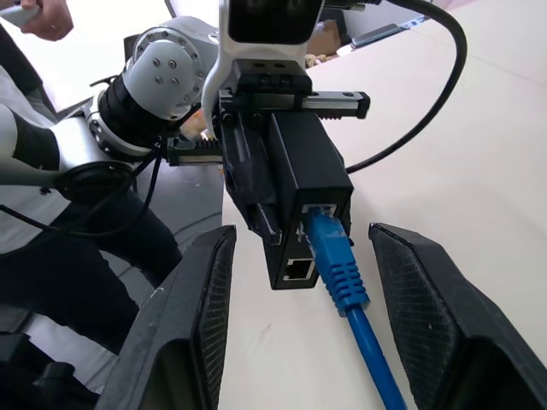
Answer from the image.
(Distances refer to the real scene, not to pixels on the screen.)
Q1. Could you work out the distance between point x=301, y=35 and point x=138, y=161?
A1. 20.1 centimeters

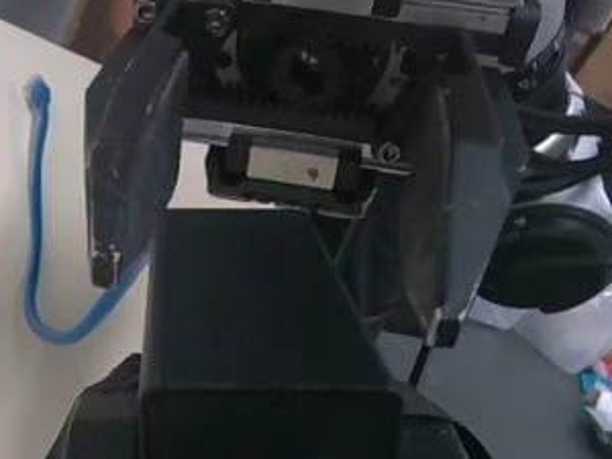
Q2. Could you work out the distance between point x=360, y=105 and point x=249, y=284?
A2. 9.6 centimeters

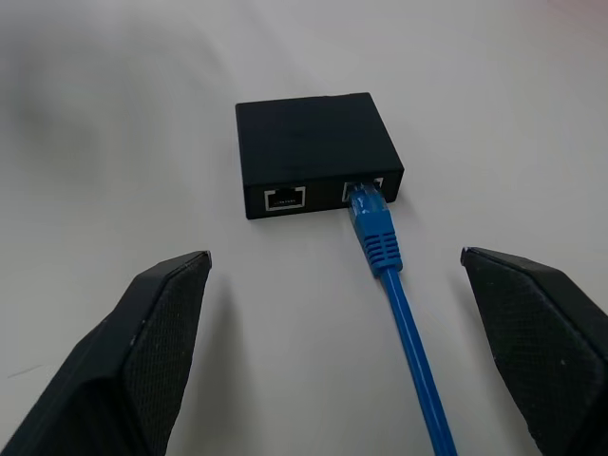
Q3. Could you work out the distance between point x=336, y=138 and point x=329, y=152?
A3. 0.8 centimeters

